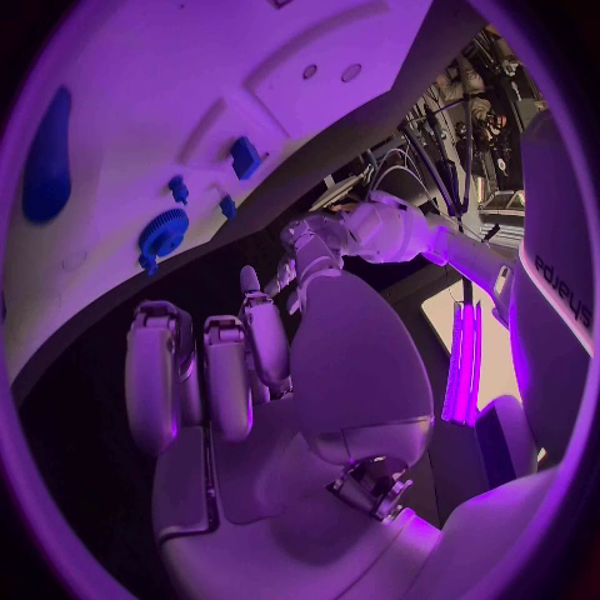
The spot at (289,115) has a depth from the camera of 12.3 cm.
distance from the spot at (414,191) to the spot at (238,185) is roughly 144.2 cm
In this photo, of the spot at (385,284) and the spot at (263,148), the more distant one is the spot at (385,284).
From the viewpoint of this photo, the spot at (410,191) is 106.2 cm away.
Of the spot at (273,155) and the spot at (414,191), the one nearer the lens is the spot at (273,155).
The direct distance between the spot at (410,191) and the spot at (273,155) works out to 141.3 cm.
The camera is separated from the spot at (238,185) by 20.2 cm.
